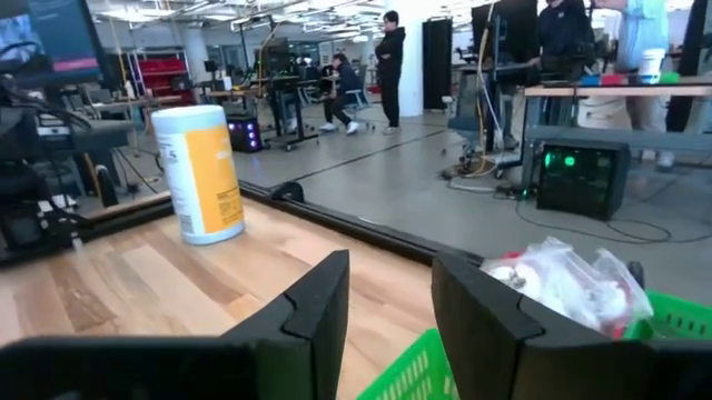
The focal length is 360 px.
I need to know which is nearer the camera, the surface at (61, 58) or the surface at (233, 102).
the surface at (61, 58)
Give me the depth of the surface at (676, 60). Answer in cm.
337 centimeters
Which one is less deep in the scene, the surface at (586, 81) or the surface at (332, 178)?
the surface at (586, 81)
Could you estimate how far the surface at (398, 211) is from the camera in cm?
294 centimeters
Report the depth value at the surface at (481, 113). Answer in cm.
375 centimeters
